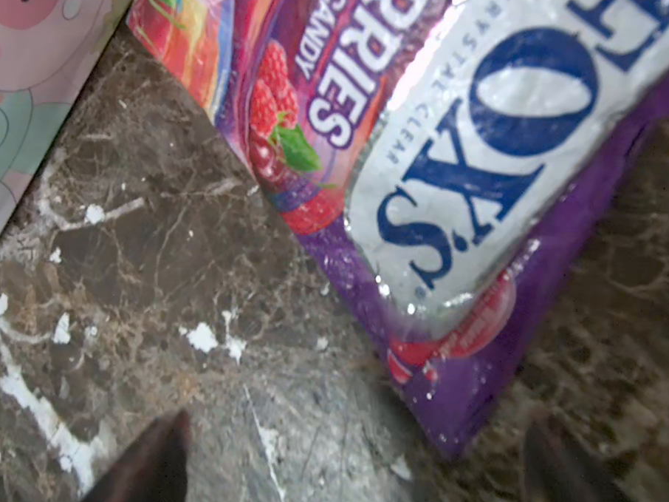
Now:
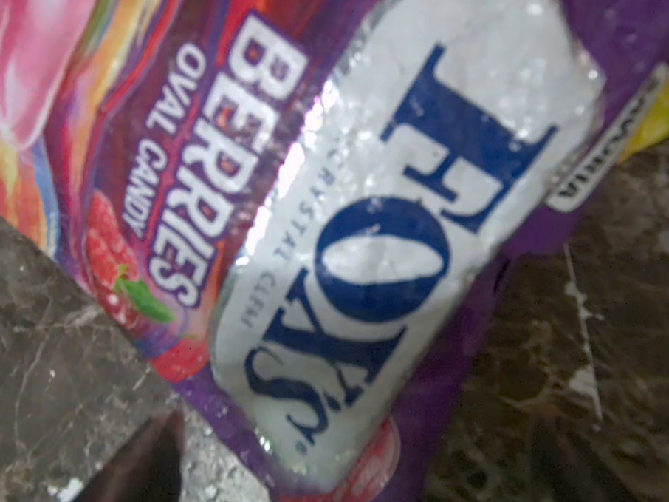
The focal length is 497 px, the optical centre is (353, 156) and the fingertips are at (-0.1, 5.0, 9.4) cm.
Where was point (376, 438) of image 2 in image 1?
[493, 288]
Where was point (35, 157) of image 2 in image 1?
[223, 12]
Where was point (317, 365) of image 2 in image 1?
[452, 202]
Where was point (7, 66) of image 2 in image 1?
out of view
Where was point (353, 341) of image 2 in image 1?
[493, 173]
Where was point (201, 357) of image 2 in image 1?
[334, 209]
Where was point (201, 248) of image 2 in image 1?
[363, 84]
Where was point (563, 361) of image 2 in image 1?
out of view
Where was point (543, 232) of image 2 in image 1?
out of view
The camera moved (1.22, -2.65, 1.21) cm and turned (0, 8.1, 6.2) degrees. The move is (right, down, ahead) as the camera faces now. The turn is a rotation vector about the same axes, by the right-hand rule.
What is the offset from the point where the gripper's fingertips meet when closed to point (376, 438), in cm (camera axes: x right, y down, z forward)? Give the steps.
In image 1: (493, 288)
Lens distortion: small
Without the rotation = (493, 288) rotated by (0, -8.1, -6.2) degrees = (433, 272)
Disparity in y = 272 - 438 = -166 px
Pixels from centre = 272 - 156 = 116 px
Depth = (focal length * move down - pixels from centre * move ahead) / disparity = (497 * (-2.65) - 116 * 1.21) / (-166) = (-1317.05 - 140.36) / (-166) = -1457.41 / (-166) = 8.8 cm
Right of the camera ≈ 0.4 cm
Down from the camera ≈ 4.7 cm
Offset = (right, down, depth) - fingertips = (0.4, 4.7, 8.8) - (-0.1, 5.0, 9.4) = (0.5, -0.3, -0.6) cm
Is that point where the fingertips would close? yes
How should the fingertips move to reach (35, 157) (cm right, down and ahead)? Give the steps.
In image 1: (223, 12)
Lens distortion: small
Without the rotation = (223, 12) rotated by (0, -8.1, -6.2) degrees = (129, 24)
Disparity in y = 24 - 157 = -133 px
Pixels from centre = 24 - 156 = -132 px
Depth = (focal length * move down - pixels from centre * move ahead) / disparity = (497 * (-2.65) - (-132) * 1.21) / (-133) = (-1317.05 - (-159.72)) / (-133) = -1157.33 / (-133) = 8.7 cm
Right of the camera = (x - centre x) * depth / focal length = (35 - 353) * 8.7 / 497 = -5.6 cm
Down from the camera = (y - centre y) * depth / focal length = (157 - 156) * 8.7 / 497 = 0.0 cm
Offset = (right, down, depth) - fingertips = (-5.6, 0.0, 8.7) - (-0.1, 5.0, 9.4) = (-5.5, -5.0, -0.7) cm
Is that point where the fingertips would close? no
